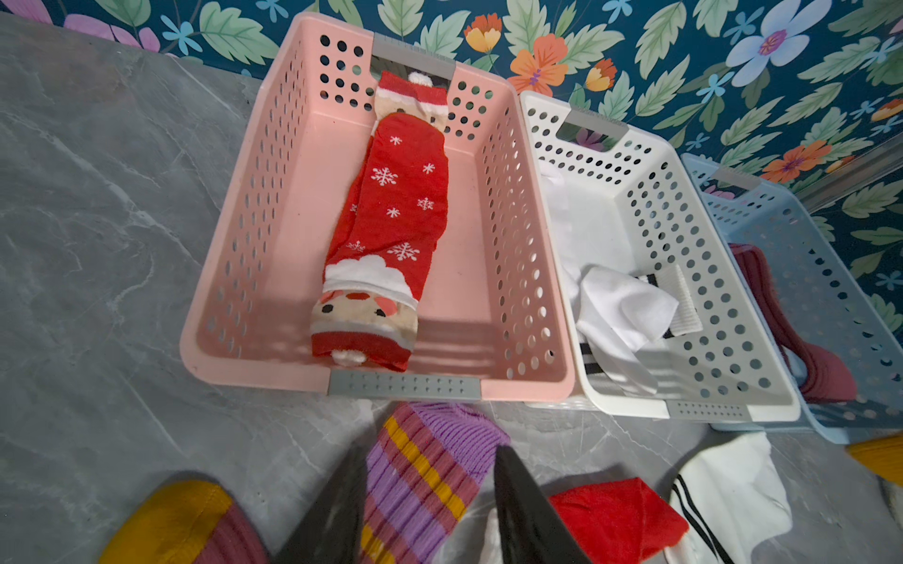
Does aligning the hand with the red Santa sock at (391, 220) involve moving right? nope
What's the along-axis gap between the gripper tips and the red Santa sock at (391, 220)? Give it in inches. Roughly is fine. about 8 in
